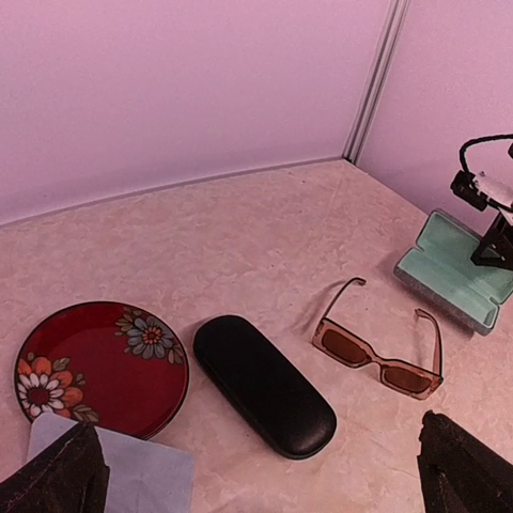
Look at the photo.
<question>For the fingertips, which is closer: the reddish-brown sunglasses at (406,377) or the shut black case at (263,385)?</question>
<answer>the shut black case</answer>
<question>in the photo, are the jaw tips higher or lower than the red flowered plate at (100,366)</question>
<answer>lower</answer>
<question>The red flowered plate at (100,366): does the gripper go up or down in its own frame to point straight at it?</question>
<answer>down</answer>
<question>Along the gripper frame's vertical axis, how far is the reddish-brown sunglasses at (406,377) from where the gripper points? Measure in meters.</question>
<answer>down 0.18 m</answer>
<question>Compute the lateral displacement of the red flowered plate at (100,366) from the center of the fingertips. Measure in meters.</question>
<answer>left 0.14 m</answer>
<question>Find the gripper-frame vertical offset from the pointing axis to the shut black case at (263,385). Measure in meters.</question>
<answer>down 0.15 m</answer>
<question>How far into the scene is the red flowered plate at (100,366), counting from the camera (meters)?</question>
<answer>~0.32 m</answer>
